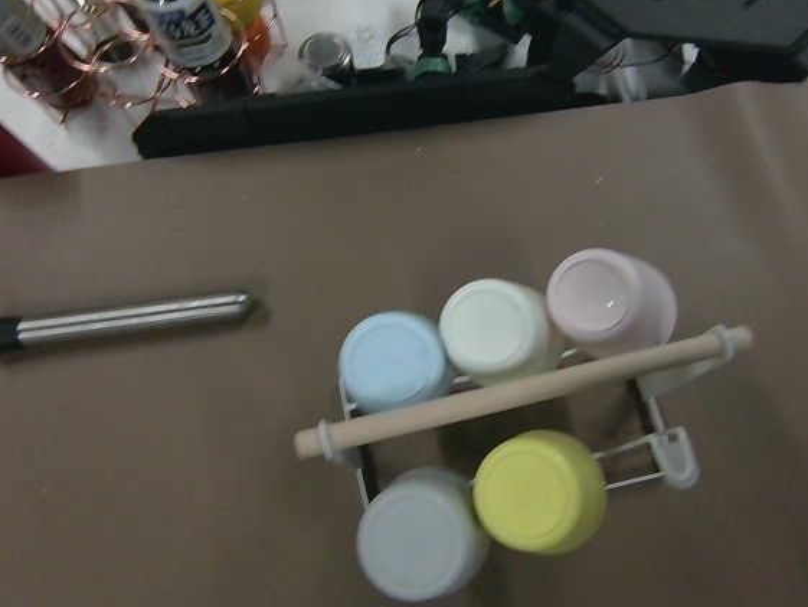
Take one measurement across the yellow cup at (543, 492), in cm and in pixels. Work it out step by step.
Real span ≈ 7.8 cm
Edges: (474, 492), (605, 492)
Apparent span = 605 − 474 = 131 px
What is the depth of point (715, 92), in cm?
67.5
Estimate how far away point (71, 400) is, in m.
0.52
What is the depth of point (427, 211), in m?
0.61
